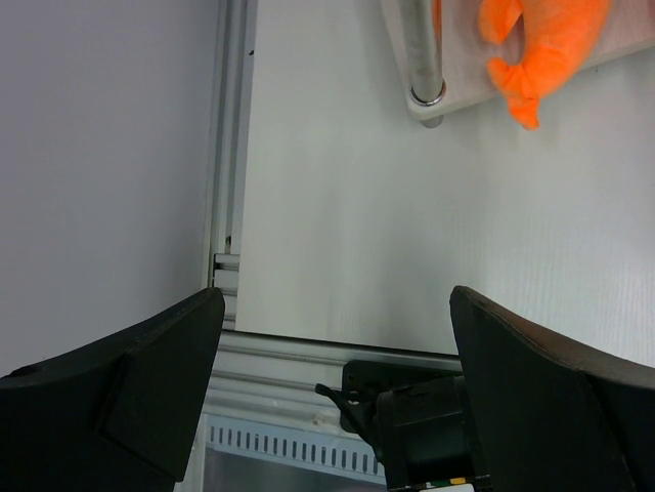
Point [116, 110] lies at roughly 37.1 centimeters from the camera.
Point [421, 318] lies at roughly 39.5 centimeters from the camera.
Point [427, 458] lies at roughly 24.7 centimeters from the camera.
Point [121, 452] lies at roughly 8.2 centimeters from the camera.
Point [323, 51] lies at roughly 43.6 centimeters from the camera.
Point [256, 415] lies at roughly 43.3 centimeters from the camera.
